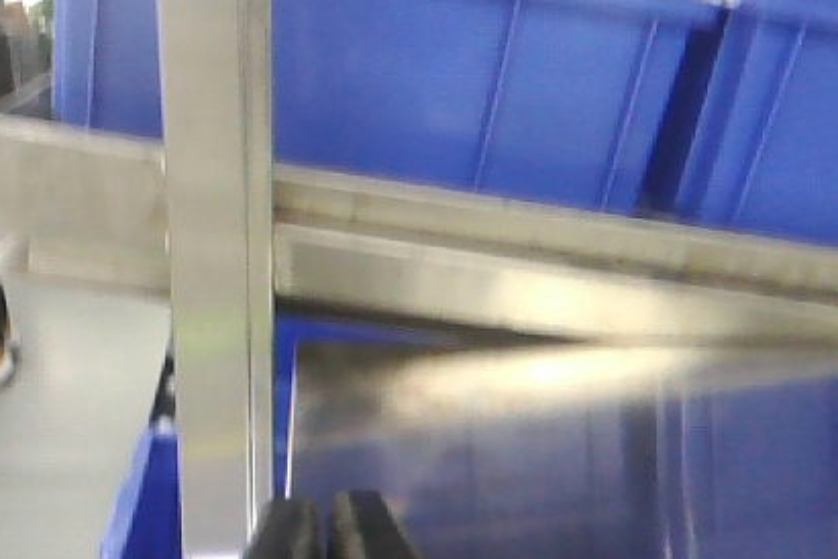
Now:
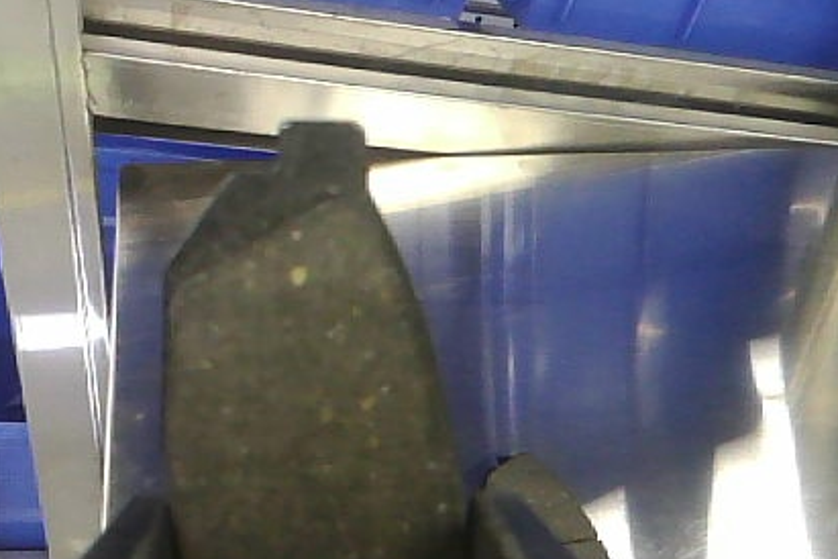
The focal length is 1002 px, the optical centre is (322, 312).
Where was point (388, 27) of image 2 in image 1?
[558, 220]
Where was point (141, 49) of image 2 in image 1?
[323, 236]
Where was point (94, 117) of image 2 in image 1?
[277, 297]
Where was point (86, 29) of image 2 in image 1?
[276, 216]
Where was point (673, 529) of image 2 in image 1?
out of view
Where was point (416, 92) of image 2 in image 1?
[588, 278]
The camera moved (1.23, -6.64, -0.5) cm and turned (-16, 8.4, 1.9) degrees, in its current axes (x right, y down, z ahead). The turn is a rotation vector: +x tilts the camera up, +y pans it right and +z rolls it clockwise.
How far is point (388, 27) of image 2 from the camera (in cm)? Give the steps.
Same point in image 1: (558, 220)
Lens distortion: small
Corrected for the turn = (558, 220) rotated by (16, -8.4, -1.9) degrees = (409, -78)
Shift in y = -78 - 27 = -105 px
Pixels from centre = -78 - 312 = -390 px
Depth = (focal length · move down - pixels from centre · move ahead) / shift = (1002 · (-6.64) - (-390) · (-0.5)) / (-105) = (-6653.28 - 195) / (-105) = -6848.28 / (-105) = 65.2 cm
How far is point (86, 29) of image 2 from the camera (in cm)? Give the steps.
Same point in image 1: (276, 216)
Lens distortion: small
Corrected for the turn = (276, 216) rotated by (16, -8.4, -1.9) degrees = (109, -83)
Shift in y = -83 - 29 = -112 px
Pixels from centre = -83 - 312 = -395 px
Depth = (focal length · move down - pixels from centre · move ahead) / shift = (1002 · (-6.64) - (-395) · (-0.5)) / (-112) = (-6653.28 - 197.5) / (-112) = -6850.78 / (-112) = 61.2 cm
